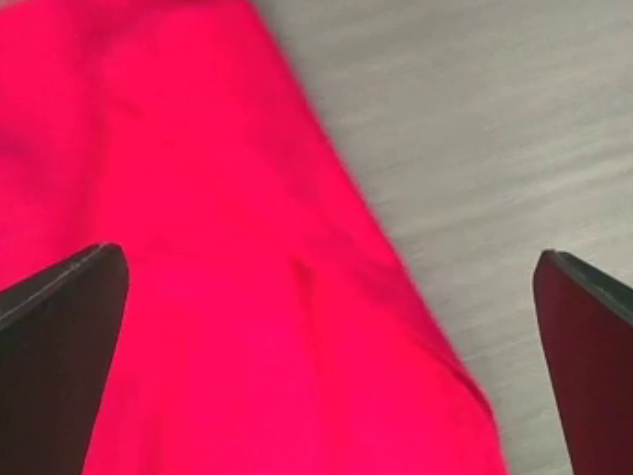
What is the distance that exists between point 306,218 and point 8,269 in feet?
0.420

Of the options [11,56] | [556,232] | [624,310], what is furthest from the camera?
[556,232]

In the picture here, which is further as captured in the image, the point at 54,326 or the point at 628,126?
the point at 628,126

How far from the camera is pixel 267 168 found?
0.304 m

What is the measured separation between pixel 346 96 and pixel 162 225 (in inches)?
3.74

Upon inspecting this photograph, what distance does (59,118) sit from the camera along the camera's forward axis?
0.296 meters

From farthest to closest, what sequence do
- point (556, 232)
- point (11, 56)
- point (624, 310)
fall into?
point (556, 232) → point (11, 56) → point (624, 310)

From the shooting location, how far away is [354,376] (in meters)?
0.328

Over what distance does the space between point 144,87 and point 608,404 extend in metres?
0.234

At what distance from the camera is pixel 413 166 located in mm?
307

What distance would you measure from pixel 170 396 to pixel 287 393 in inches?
2.04

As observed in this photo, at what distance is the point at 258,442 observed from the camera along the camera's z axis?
1.092ft

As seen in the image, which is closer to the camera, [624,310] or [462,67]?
[624,310]

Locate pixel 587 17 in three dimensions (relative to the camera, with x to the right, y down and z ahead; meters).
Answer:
(0.115, -0.093, 0.295)

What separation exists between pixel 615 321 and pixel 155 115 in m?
0.230

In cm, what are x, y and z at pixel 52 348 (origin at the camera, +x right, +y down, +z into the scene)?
(-4.1, 1.7, 11.5)

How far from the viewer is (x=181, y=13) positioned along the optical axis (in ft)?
0.945

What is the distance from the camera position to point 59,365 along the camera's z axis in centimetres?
11.9

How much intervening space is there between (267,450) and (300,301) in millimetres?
71

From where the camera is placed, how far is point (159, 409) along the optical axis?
327mm

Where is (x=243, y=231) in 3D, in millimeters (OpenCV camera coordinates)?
(-31, -3, 310)

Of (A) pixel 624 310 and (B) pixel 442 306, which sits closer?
(A) pixel 624 310

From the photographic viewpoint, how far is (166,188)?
0.305m
